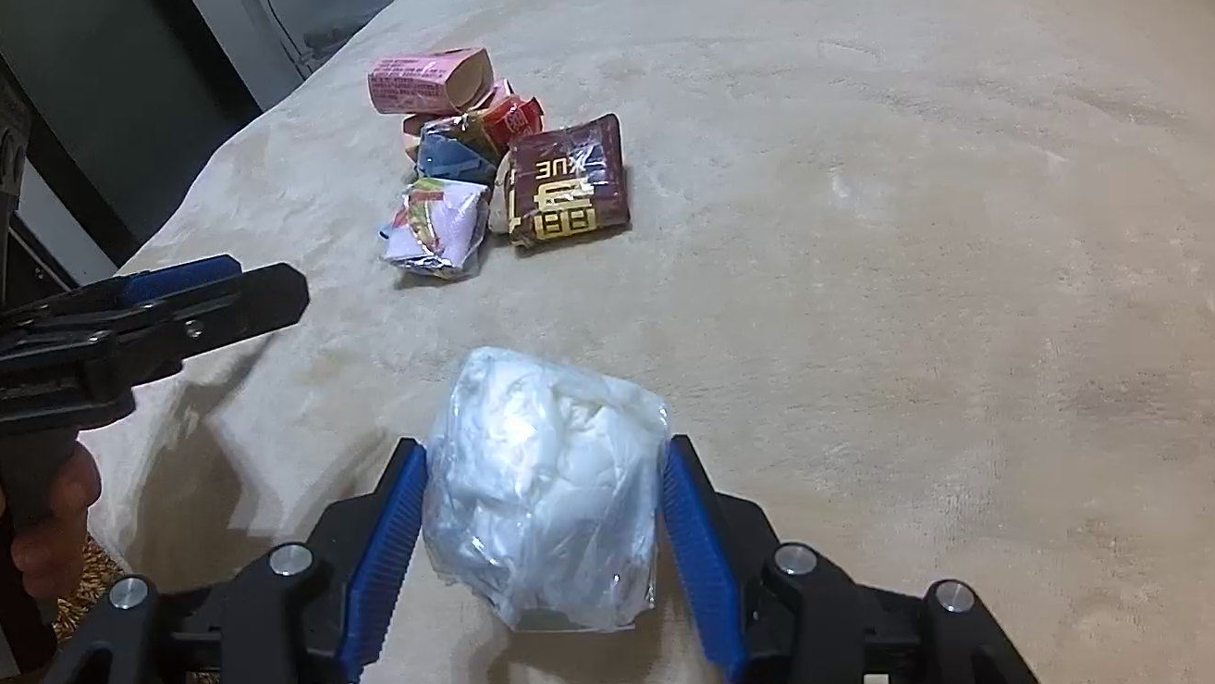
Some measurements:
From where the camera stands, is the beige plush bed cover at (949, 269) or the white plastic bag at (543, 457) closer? the white plastic bag
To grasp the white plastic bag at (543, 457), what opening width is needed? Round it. 0.04 m
